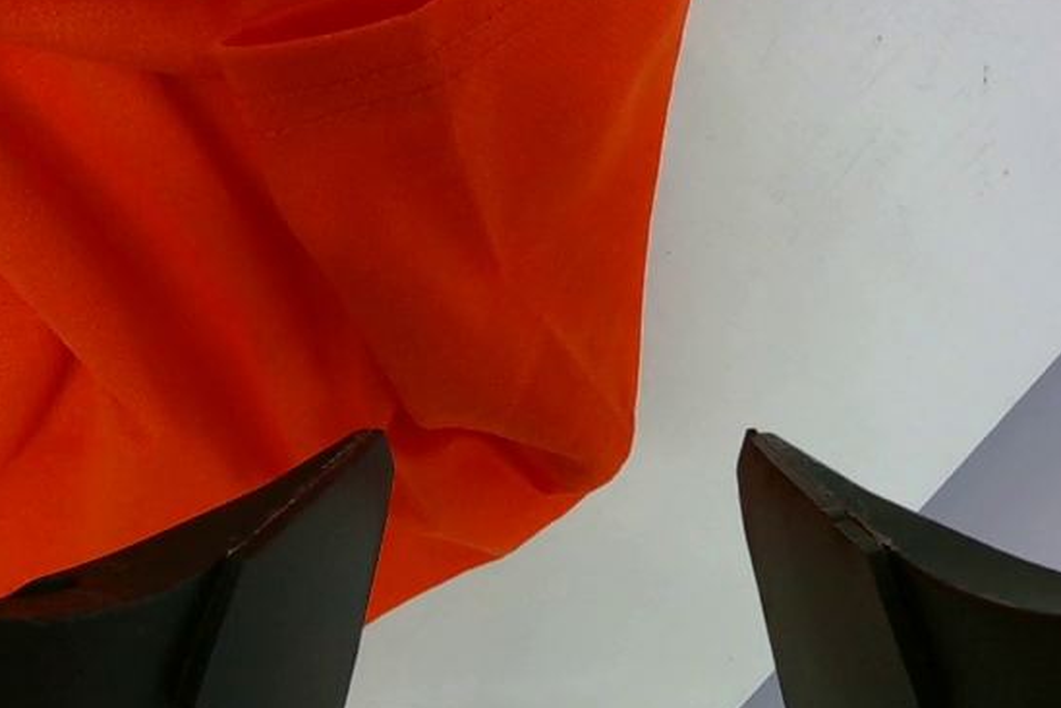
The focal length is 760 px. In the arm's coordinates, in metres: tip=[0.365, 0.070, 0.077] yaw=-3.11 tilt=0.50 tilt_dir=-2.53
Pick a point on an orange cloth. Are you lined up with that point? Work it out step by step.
Orange cloth: at (306, 149)
Spot straight below the gripper: (485, 337)
Error right in the image ~ -0.032 m
Error up in the image ~ 0.047 m
Image right, in the arm's axes = (cos(yaw), sin(yaw)) = (cos(-3.11), sin(-3.11)) = (-1.000, -0.032)
Image up, in the arm's axes = (-sin(yaw), cos(yaw)) = (0.032, -1.000)
Move = error right * image right + error up * image up = -0.032 * (-1.000, -0.032) + 0.047 * (0.032, -1.000) = (0.034, -0.046) m
New position = tip + move = (0.365, 0.070) + (0.034, -0.046) = (0.399, 0.024) m
Distance to move = sqrt(0.034**2 + (-0.046)**2) = 0.057 m
Lined up (within 0.02 m)? 0.057 >= 0.02, so no
